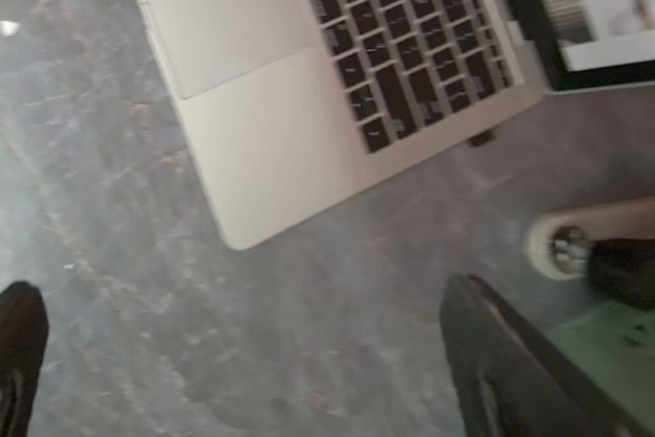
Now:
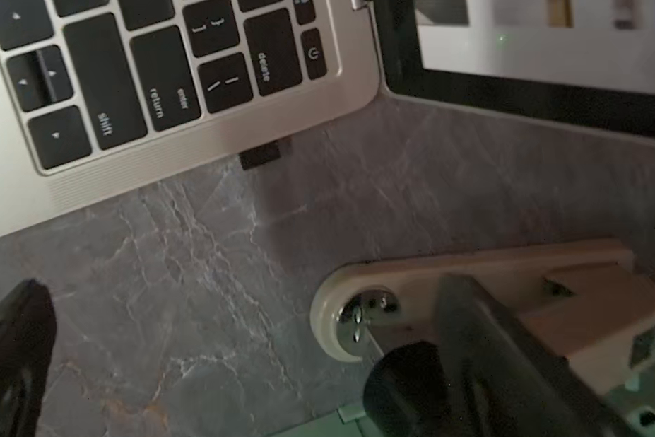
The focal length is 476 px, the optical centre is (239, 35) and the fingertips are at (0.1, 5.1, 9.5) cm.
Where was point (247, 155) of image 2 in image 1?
[474, 139]
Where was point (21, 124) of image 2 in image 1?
[356, 128]
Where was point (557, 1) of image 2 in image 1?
[642, 18]
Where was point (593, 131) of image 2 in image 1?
out of view
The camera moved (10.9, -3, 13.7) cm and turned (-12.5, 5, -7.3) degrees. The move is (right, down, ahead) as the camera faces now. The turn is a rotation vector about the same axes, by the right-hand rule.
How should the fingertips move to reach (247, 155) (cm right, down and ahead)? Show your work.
In image 1: (474, 139)
Lens distortion: small
Corrected for the turn = (474, 139) rotated by (12.5, -5, 7.3) degrees = (411, 56)
Shift in x = 411 - 247 = 164 px
Pixels from centre = 411 - 239 = 172 px
Depth = (focal length × move right - pixels from centre × move ahead) / shift = (476 × 10.9 - 172 × 13.7) / 164 = (5188.4 - 2356.4) / 164 = 2832 / 164 = 17.3 cm
Right of the camera ≈ 0.3 cm
Down from the camera ≈ 4.0 cm
From the fingertips = (right, down, depth) - fingertips = (0.3, 4.0, 17.3) - (0.1, 5.1, 9.5) = (0.2, -1.1, 7.8) cm
Would the fingertips close on that exact spot? no
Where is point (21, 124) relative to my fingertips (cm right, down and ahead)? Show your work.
In image 1: (356, 128)
Lens distortion: small
Corrected for the turn = (356, 128) rotated by (12.5, -5, 7.3) degrees = (305, 33)
Shift in x = 305 - 21 = 284 px
Pixels from centre = 305 - 239 = 66 px
Depth = (focal length × move right - pixels from centre × move ahead) / shift = (476 × 10.9 - 66 × 13.7) / 284 = (5188.4 - 904.2) / 284 = 4284.2 / 284 = 15.1 cm
Right of the camera ≈ -6.9 cm
Down from the camera ≈ 2.6 cm
From the fingertips = (right, down, depth) - fingertips = (-6.9, 2.6, 15.1) - (0.1, 5.1, 9.5) = (-7.0, -2.5, 5.6) cm
Would the fingertips close on that exact spot? no
